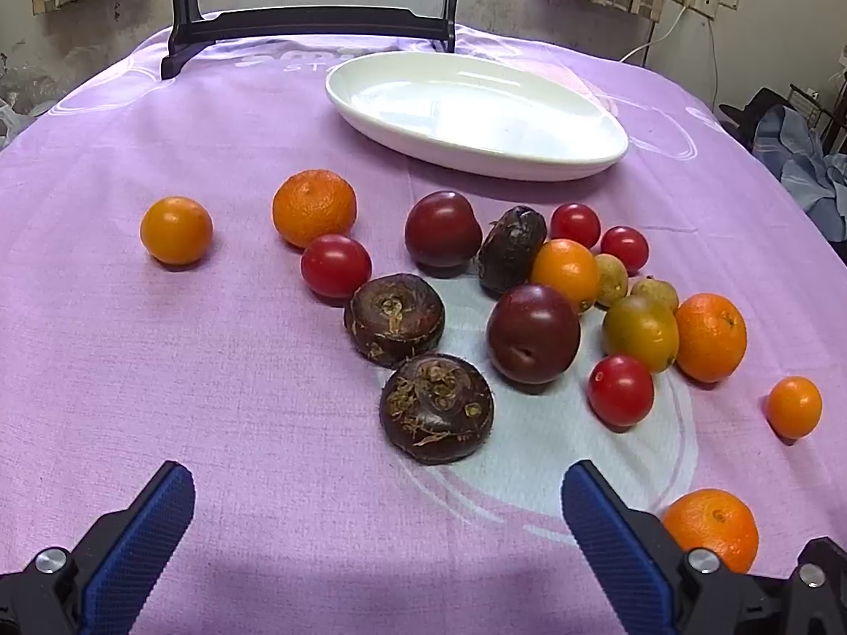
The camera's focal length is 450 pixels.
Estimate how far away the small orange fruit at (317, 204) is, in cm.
22.8
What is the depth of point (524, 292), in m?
0.171
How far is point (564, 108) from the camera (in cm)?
37.0
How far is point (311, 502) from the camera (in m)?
0.149
